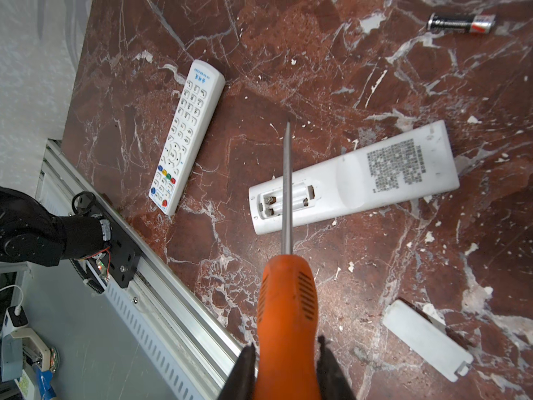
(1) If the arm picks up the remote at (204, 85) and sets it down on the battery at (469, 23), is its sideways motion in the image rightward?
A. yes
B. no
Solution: A
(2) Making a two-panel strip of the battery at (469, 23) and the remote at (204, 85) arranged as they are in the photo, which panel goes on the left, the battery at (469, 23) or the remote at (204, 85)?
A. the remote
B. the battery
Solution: A
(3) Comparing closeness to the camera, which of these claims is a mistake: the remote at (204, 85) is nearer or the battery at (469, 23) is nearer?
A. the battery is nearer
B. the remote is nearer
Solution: B
